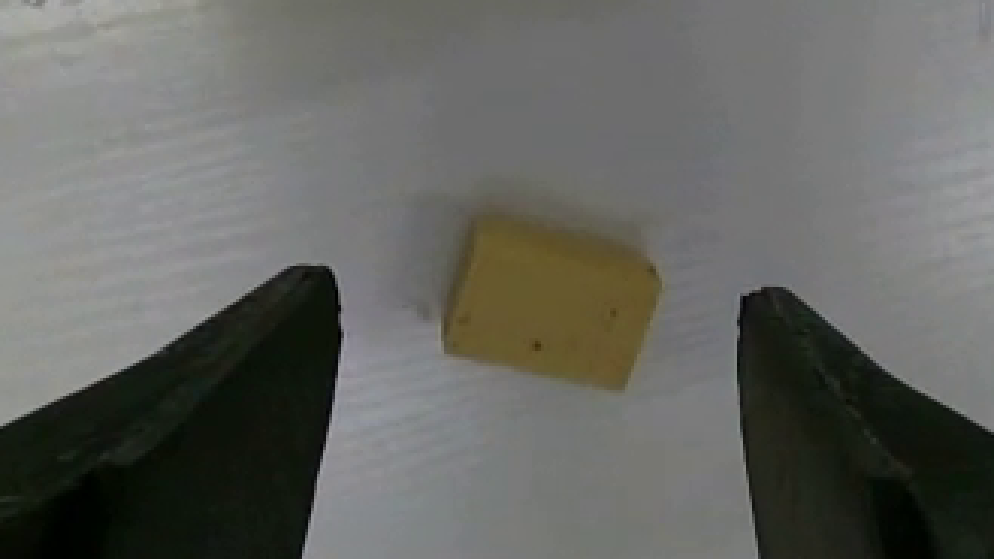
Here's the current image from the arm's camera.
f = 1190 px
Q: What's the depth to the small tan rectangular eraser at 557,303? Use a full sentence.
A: From the lens, the small tan rectangular eraser at 557,303 is about 20.1 cm away.
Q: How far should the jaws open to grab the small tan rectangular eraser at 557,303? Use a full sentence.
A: The breadth of the small tan rectangular eraser at 557,303 is about 3.4 cm.
